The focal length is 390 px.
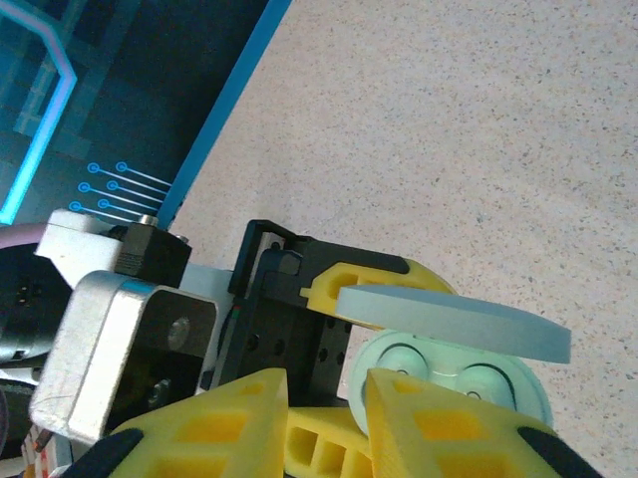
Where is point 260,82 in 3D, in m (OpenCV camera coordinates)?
(-0.096, -0.259, 0.626)

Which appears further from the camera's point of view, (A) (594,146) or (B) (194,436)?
(A) (594,146)

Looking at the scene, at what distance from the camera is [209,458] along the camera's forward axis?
57mm

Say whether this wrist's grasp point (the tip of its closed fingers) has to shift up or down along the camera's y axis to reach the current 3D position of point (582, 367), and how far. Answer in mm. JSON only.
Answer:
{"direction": "down", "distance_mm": 64}

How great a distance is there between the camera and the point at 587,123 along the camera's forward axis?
0.340 metres

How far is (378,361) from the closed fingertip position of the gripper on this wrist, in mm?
37

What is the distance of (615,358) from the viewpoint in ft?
0.966

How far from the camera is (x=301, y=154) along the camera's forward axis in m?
0.538

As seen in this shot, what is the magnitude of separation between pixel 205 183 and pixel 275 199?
6.80 inches

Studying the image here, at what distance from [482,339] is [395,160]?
386 mm

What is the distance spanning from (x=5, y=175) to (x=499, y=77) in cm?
66.9

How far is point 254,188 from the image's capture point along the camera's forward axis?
578 mm

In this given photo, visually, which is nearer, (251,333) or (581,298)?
(251,333)

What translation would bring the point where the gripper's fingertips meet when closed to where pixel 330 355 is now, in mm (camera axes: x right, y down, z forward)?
(3, 18, 90)

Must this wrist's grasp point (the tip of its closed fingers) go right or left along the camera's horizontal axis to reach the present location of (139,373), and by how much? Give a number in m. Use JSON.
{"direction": "left", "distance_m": 0.048}

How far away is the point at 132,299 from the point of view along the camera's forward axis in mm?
97

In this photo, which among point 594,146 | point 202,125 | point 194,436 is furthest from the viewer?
point 202,125

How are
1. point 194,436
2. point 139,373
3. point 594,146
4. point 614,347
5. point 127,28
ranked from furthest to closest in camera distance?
point 127,28 > point 594,146 > point 614,347 > point 139,373 > point 194,436

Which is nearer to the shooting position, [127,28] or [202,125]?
[127,28]

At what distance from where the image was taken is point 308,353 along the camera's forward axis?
175 mm

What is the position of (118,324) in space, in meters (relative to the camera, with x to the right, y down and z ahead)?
(-0.050, 0.020, 0.095)

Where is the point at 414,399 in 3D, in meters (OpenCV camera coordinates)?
(0.017, 0.029, 0.073)

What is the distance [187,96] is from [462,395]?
2.334 ft

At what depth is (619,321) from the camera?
0.977 feet

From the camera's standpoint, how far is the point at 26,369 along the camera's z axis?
16.6cm

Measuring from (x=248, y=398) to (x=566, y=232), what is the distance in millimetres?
344

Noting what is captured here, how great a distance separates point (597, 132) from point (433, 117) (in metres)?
0.157
